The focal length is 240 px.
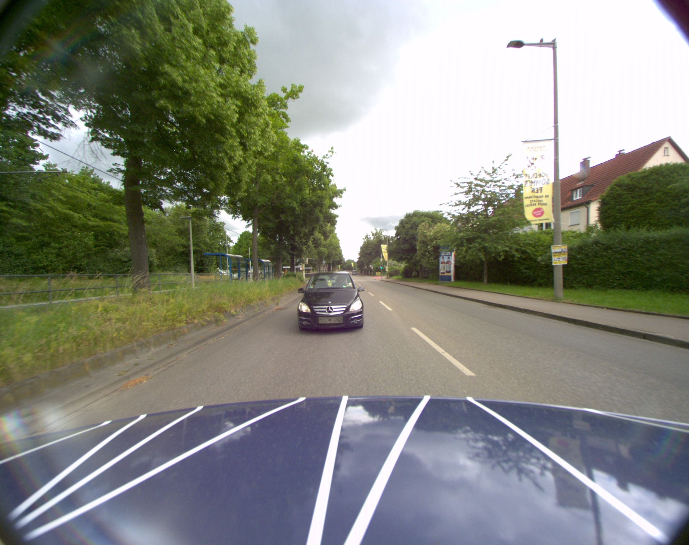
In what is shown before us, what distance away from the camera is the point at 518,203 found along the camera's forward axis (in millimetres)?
16260

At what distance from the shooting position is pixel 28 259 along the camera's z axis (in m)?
16.6

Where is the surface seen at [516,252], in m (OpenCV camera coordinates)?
(12.46, -1.64, 17.71)

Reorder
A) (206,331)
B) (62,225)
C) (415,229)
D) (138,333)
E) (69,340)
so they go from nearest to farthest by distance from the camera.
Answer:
1. (69,340)
2. (138,333)
3. (206,331)
4. (62,225)
5. (415,229)

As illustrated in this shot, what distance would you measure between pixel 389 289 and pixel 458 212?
8.61m

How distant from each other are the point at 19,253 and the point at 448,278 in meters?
32.2

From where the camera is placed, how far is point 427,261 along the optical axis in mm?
26927

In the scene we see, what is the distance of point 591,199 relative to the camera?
787 inches

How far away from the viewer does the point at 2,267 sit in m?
15.1

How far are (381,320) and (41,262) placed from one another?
24.5m

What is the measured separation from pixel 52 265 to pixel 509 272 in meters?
34.0

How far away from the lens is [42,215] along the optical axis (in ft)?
57.0

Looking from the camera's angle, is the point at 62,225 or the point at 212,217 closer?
the point at 212,217

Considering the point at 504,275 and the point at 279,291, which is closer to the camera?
the point at 279,291

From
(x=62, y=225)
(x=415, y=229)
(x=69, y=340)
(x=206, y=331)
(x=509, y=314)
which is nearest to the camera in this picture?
(x=69, y=340)

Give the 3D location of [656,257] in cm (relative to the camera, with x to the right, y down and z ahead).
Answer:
(1265, -73, 984)

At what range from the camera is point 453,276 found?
23484 millimetres

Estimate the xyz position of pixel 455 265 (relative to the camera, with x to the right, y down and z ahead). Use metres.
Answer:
(12.70, -1.11, 27.96)

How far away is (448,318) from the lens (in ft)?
27.8

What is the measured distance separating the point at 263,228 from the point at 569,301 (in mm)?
17963

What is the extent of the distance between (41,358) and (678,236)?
1794 cm

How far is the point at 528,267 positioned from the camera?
16358 mm

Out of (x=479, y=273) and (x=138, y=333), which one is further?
(x=479, y=273)
